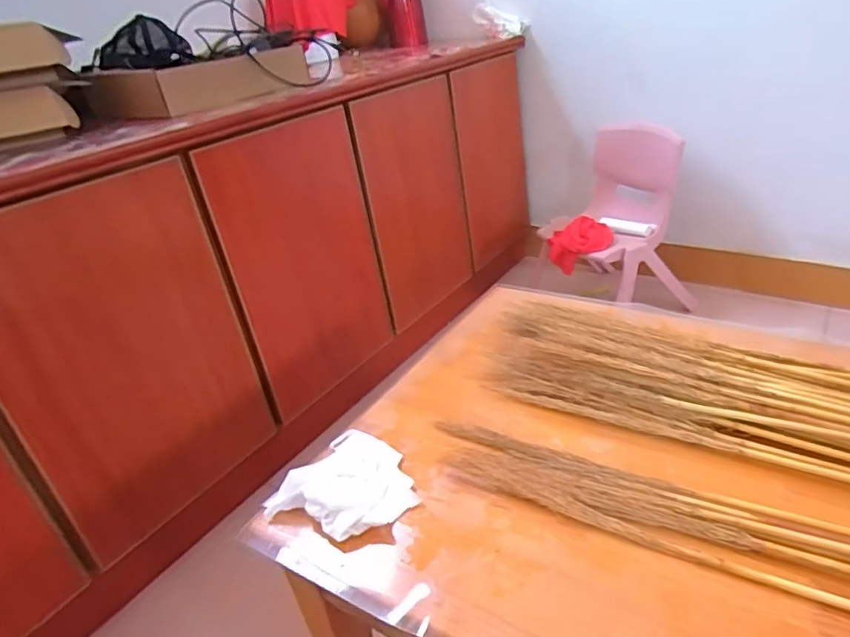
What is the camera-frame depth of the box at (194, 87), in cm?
104.3
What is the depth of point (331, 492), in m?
0.65
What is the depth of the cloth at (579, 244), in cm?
149.8
